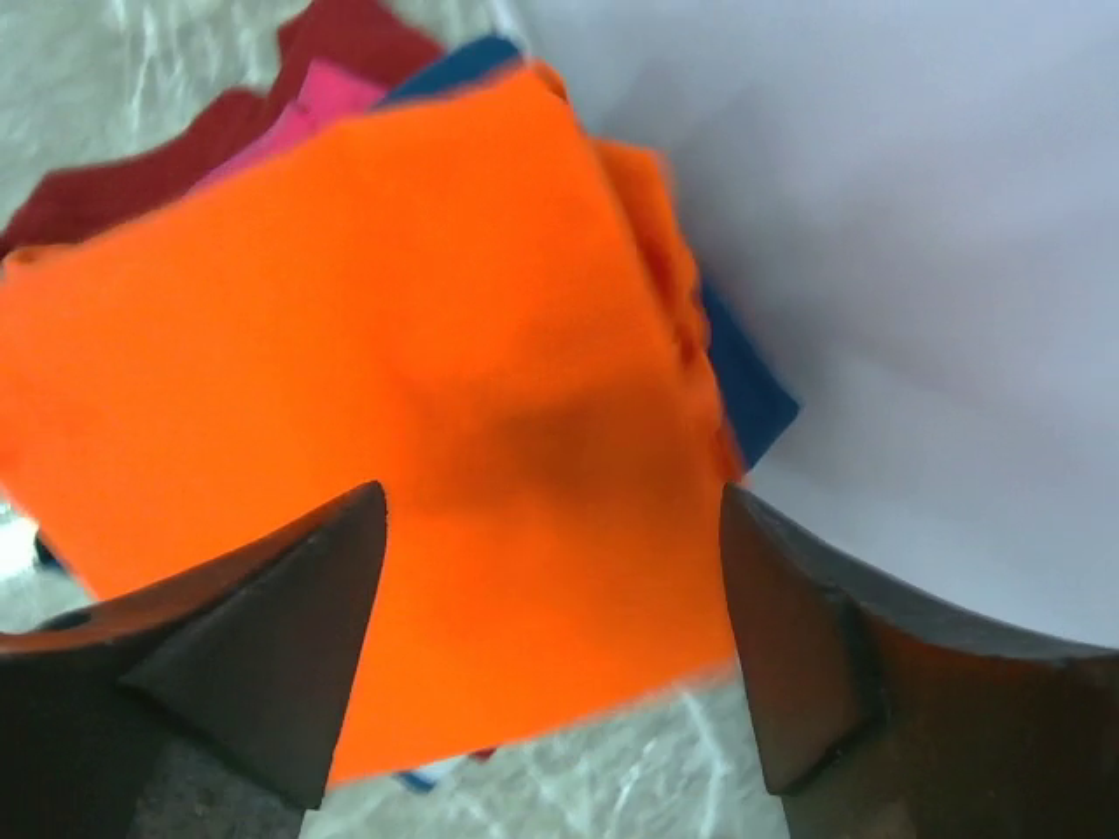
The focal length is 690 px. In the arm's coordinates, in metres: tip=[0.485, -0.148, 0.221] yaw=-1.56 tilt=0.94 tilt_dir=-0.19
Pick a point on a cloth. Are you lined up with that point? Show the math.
Cloth: at (359, 35)
Spot straight below the gripper: (459, 466)
Error right in the picture ≈ -0.053 m
Error up in the picture ≈ 0.205 m
Picture right, in the arm's axes = (cos(yaw), sin(yaw)) = (cos(-1.56), sin(-1.56)) = (0.011, -1.000)
Picture up, in the arm's axes = (-sin(yaw), cos(yaw)) = (1.000, 0.011)
Move = error right * picture right + error up * picture up = -0.053 * (0.011, -1.000) + 0.205 * (1.000, 0.011) = (0.204, 0.055) m
Goal = tip + move = (0.485, -0.148) + (0.204, 0.055) = (0.689, -0.093) m
Length of the move = sqrt(0.204^2 + 0.055^2) = 0.211 m
Lined up (within 0.02 m)? 0.211 >= 0.02, so no
